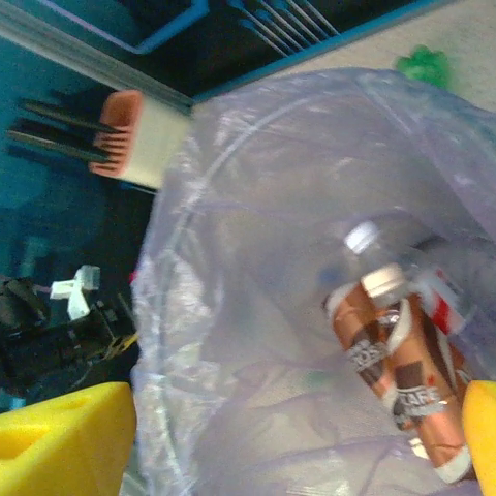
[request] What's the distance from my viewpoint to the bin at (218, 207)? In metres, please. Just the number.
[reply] 0.285
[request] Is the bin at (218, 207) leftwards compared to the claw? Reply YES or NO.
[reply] YES
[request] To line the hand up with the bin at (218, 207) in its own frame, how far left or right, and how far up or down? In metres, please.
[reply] 0.054 to the left; 0.025 down
